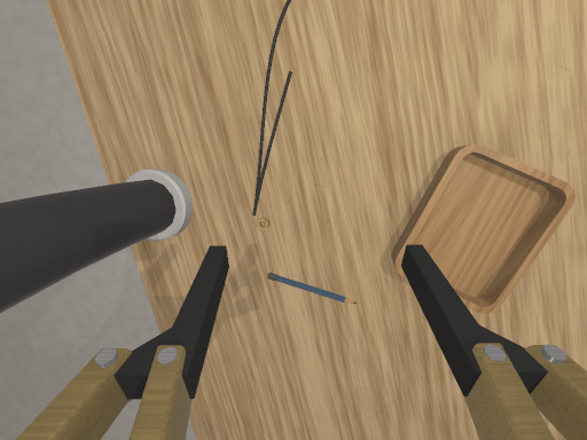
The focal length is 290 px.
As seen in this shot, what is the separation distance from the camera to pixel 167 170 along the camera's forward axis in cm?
36.9

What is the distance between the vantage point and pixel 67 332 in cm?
156.5

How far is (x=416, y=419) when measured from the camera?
38.0 cm

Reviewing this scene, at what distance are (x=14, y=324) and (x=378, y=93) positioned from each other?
2205 millimetres

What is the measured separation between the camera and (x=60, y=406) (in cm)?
6.4

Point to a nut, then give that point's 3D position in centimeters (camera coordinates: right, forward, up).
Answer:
(260, 226), at (-4.0, 35.7, -0.8)

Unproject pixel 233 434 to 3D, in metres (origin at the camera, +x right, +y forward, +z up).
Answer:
(-0.089, 0.437, -0.319)

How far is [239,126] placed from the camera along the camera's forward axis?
0.343 meters

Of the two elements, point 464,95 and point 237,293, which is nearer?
point 464,95

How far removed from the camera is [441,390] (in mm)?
366

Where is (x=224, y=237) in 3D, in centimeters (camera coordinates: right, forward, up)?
(-8.8, 37.5, -2.3)

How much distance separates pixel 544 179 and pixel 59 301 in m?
1.979

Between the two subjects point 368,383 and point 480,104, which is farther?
point 368,383

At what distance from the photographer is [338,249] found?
1.155 ft

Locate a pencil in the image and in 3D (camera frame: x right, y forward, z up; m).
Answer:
[308, 288], at (0.019, 0.361, -0.084)

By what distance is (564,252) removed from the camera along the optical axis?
0.311 m

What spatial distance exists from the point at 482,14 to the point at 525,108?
0.328 feet

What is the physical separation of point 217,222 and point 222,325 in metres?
0.144

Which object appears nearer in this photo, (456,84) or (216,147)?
(456,84)

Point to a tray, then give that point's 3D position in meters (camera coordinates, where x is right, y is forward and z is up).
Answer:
[485,222], at (0.206, 0.316, -0.003)
